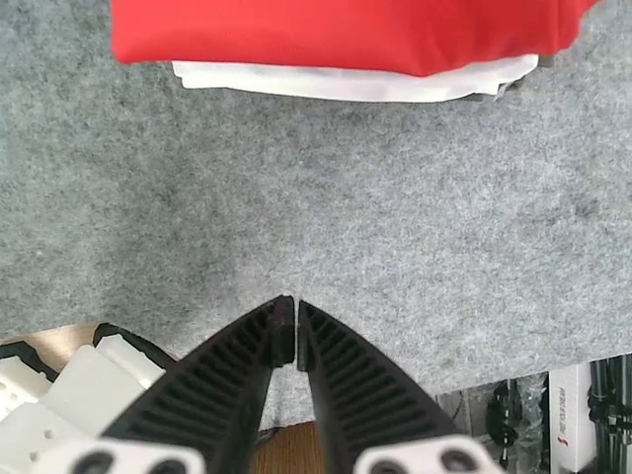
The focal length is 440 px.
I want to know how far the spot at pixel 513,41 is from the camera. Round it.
13 centimeters or so.

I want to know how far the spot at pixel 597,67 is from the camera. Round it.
22 centimeters or so.

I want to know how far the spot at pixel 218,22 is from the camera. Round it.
13 centimeters or so.

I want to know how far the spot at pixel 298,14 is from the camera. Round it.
13 centimeters or so.

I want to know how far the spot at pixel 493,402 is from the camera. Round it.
121 centimeters or so.

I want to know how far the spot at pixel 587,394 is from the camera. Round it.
103 centimeters or so.

